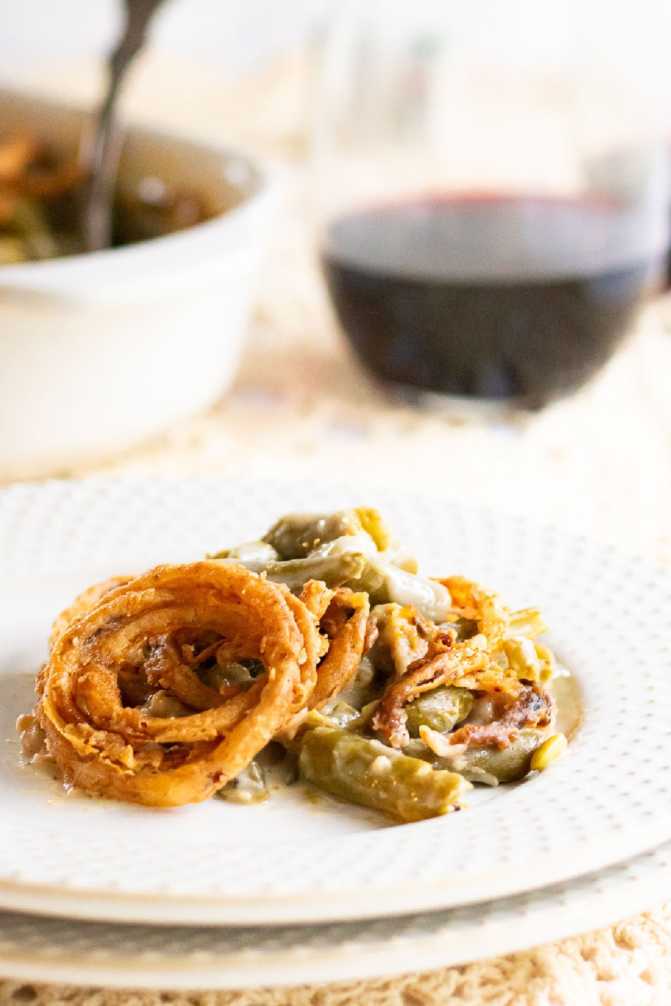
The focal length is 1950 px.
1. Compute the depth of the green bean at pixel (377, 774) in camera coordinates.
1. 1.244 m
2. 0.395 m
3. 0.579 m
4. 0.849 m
2.
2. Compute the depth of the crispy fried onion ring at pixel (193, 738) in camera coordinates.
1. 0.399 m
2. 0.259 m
1.
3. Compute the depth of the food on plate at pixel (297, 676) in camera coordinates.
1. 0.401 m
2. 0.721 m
1.
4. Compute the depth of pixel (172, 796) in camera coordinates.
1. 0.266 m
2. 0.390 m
2.
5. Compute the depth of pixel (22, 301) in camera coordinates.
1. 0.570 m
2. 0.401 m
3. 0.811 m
1.
